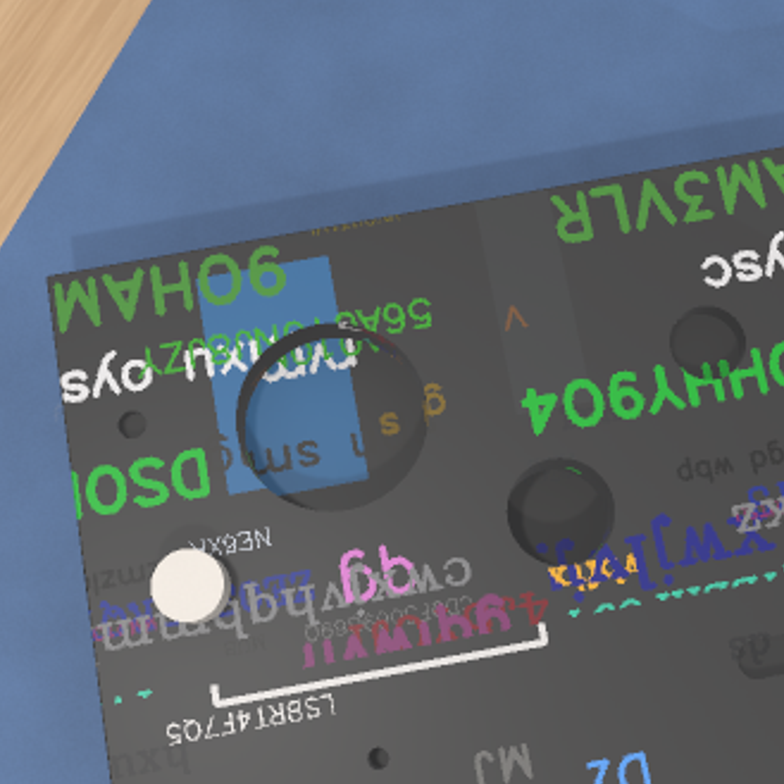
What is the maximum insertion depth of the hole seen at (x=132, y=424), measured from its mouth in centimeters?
0.3

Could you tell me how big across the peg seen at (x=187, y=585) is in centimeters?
1.5

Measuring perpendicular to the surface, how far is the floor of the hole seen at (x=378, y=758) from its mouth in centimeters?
0.8

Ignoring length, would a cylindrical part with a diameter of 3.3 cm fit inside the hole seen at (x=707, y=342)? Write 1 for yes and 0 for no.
0

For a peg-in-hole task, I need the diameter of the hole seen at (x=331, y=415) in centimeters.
4.1

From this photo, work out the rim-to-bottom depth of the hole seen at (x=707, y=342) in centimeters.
0.7

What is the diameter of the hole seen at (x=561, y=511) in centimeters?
2.3

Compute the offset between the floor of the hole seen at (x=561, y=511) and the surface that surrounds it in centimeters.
1.6

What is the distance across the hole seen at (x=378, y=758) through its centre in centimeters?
0.4

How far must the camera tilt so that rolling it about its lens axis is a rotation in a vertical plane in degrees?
78

